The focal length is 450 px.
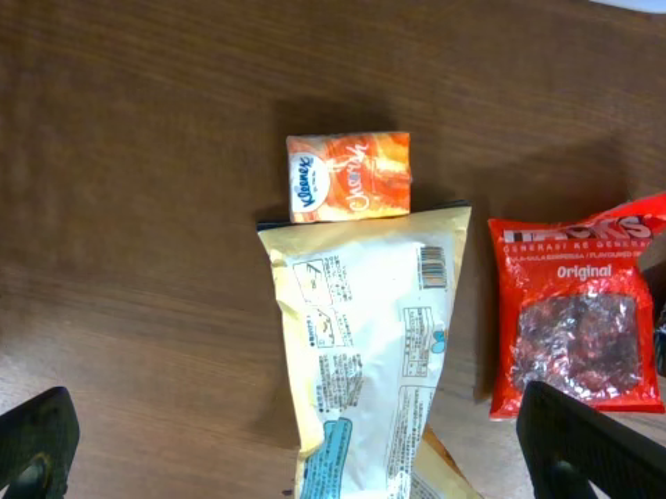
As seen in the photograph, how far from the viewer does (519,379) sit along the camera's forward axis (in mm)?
308

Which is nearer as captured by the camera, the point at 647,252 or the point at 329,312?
the point at 329,312

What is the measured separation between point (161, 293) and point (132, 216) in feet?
0.183

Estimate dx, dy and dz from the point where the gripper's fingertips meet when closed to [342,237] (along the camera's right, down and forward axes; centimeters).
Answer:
(1.3, -4.1, 18.3)

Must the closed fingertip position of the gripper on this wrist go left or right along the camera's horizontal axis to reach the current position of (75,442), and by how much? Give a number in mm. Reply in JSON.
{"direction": "left", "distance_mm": 48}

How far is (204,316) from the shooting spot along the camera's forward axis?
310 millimetres

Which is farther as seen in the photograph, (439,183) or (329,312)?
(439,183)

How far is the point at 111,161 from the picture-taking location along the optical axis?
0.945 feet

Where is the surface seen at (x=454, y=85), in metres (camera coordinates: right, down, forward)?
(0.078, -0.106, 0.297)

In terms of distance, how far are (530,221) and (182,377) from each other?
0.267 metres

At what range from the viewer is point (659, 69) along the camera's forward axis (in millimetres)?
306

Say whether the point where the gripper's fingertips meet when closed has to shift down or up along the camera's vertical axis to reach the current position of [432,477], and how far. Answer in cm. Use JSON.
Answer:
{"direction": "down", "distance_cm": 9.8}

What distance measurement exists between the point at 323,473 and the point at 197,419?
0.111 meters

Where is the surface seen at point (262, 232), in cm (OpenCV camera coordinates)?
(-4.6, -1.1, 29.0)

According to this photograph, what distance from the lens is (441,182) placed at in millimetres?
307

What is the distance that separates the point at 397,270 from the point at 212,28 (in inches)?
7.53

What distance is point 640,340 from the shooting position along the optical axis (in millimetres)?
302

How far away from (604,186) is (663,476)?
11.56 inches

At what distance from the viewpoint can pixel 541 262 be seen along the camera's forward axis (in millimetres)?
288

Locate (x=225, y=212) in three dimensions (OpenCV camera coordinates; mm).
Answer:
(-73, -25, 299)

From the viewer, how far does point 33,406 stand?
7.7 cm

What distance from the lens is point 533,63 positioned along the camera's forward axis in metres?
0.299

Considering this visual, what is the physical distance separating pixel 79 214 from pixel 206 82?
12.3 cm

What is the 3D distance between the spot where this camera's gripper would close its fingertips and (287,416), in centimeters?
25.0

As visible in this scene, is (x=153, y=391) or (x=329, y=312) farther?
(x=153, y=391)
